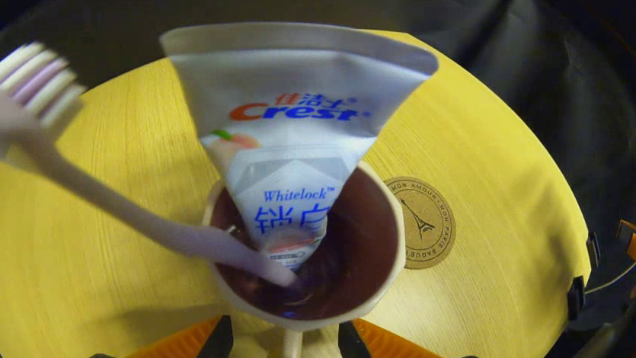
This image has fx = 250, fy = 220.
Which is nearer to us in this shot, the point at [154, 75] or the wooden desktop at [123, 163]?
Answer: the wooden desktop at [123, 163]
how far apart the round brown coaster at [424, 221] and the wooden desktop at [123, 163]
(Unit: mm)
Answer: ~292 mm
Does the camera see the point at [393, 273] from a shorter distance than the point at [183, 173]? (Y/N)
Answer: Y
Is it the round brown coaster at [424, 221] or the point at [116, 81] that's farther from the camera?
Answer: the point at [116, 81]
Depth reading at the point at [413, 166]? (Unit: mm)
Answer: ~237 mm
